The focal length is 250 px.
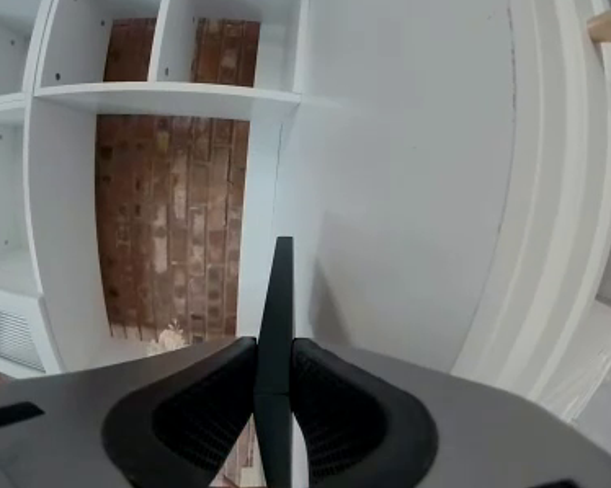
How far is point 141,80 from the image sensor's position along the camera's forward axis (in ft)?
1.716

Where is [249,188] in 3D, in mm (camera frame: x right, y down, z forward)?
(-145, -144, 618)

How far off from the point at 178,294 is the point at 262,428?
30.60 inches

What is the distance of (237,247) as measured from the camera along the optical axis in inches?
29.32

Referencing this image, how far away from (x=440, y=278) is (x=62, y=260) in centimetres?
69.7

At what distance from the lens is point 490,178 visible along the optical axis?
0.296 feet

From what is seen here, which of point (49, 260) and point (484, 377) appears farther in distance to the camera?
point (49, 260)

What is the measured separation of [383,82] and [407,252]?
0.123 m

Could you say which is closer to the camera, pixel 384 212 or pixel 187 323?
pixel 384 212

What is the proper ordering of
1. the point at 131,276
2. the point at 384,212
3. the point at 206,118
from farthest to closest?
1. the point at 131,276
2. the point at 206,118
3. the point at 384,212

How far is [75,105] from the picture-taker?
1.137 feet

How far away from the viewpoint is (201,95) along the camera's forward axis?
348 millimetres

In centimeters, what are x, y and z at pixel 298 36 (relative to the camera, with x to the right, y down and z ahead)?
(-0.4, -35.6, 34.4)

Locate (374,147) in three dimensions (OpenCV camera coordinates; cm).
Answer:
(5.3, -7.1, 17.5)

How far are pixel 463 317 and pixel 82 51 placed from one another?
0.751 meters

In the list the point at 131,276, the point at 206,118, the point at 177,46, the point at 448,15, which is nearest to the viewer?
the point at 448,15

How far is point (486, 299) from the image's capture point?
0.311ft

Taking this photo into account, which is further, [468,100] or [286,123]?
[286,123]

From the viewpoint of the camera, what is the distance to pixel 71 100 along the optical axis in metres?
0.311

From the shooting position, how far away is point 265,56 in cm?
52.0

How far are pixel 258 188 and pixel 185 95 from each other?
1.006ft

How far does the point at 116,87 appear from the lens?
0.291 m

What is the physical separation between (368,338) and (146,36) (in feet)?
2.899
